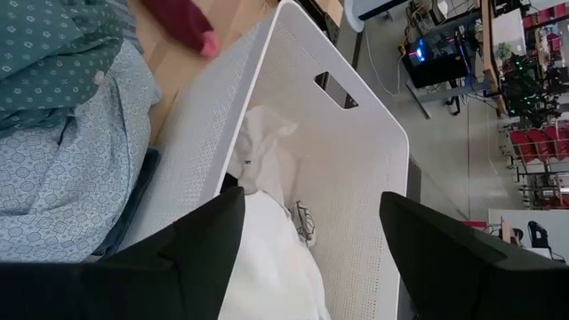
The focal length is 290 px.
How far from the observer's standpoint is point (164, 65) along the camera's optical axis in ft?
1.309

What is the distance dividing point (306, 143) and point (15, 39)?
0.396 metres

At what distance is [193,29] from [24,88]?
280mm

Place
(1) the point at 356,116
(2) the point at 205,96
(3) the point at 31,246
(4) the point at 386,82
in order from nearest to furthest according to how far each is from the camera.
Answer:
(3) the point at 31,246 < (2) the point at 205,96 < (1) the point at 356,116 < (4) the point at 386,82

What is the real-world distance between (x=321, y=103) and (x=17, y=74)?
314 mm

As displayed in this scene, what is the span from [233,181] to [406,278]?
0.365m

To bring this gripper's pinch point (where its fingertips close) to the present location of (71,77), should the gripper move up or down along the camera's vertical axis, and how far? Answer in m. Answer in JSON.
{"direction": "up", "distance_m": 0.075}

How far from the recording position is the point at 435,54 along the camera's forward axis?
2.902 meters

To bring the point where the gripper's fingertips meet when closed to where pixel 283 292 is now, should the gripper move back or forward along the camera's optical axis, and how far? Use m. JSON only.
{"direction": "forward", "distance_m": 0.139}

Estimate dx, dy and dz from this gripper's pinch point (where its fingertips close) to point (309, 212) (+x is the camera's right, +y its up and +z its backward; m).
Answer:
(0.037, -0.071, -0.390)

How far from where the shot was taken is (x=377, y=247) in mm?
405

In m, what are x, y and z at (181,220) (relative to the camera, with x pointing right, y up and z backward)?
(-0.028, -0.016, -0.080)

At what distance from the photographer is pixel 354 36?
2297mm

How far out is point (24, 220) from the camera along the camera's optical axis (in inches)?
7.74

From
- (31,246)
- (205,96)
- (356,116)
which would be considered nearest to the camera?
(31,246)

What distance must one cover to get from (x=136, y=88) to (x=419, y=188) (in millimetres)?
3037

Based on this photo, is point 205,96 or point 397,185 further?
point 397,185

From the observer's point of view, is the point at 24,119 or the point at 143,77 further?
the point at 143,77

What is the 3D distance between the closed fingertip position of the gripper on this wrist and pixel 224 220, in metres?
0.037

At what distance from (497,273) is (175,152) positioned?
0.965 feet

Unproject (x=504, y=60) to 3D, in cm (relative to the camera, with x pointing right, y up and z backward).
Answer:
(204.5, 92.7, -263.0)

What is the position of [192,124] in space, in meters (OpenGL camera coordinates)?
(-0.094, 0.038, -0.304)

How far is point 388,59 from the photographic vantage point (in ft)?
8.920

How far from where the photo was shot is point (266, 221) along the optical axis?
27.2cm

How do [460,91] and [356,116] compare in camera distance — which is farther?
[460,91]

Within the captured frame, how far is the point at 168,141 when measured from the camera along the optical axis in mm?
336

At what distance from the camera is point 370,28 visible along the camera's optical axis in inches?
99.08
